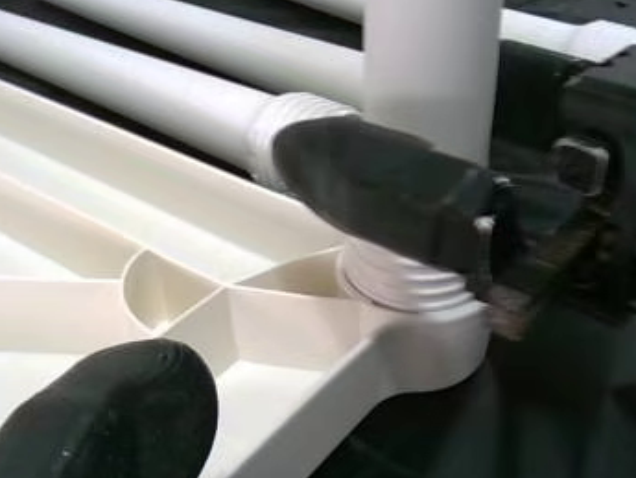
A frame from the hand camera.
Question: which is deeper the spot at pixel x=388, y=286 or the spot at pixel x=131, y=240
Answer: The spot at pixel x=131, y=240.

Question: the depth at the spot at pixel x=603, y=253?
Answer: Approx. 15.0 cm.

Question: What is the distance between the spot at pixel x=388, y=286 and the spot at pixel x=319, y=445, measured point to point?
Answer: Approx. 4.3 cm.

Question: What's the distance to the spot at pixel x=583, y=309 from the camera position?
Answer: Approx. 17.0 cm.

